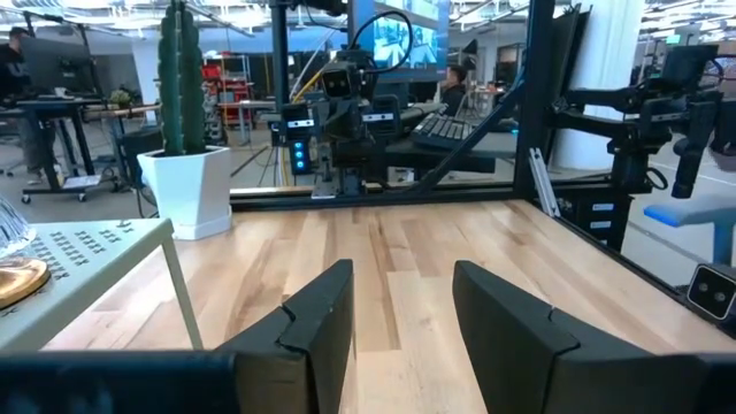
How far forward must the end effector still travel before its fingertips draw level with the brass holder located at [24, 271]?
approximately 7 centimetres
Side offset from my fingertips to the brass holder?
19 centimetres to the left
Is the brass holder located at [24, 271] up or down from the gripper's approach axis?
down
